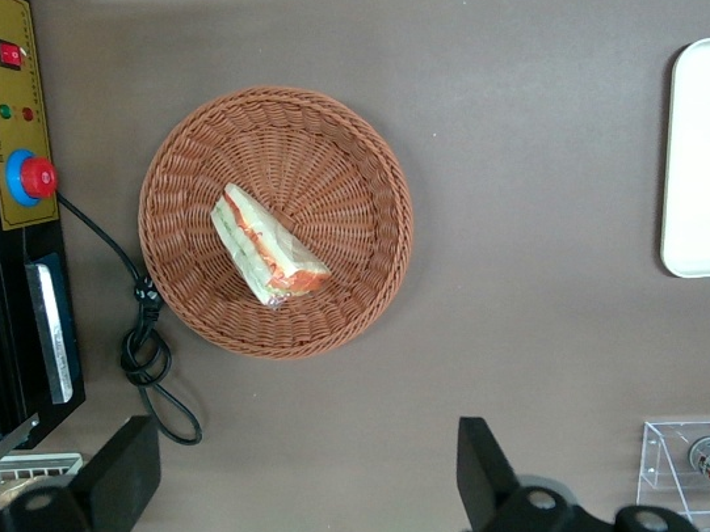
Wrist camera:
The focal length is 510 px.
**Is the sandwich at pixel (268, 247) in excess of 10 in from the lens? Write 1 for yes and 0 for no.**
1

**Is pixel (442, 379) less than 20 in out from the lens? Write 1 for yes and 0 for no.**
0

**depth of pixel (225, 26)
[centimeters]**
It's 55 cm away.

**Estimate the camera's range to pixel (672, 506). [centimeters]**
The camera is 67 cm from pixel (672, 506).

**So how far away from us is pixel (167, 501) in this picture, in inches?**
Depth: 26 in.

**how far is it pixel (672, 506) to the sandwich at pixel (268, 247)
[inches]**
I'd say 25 in.

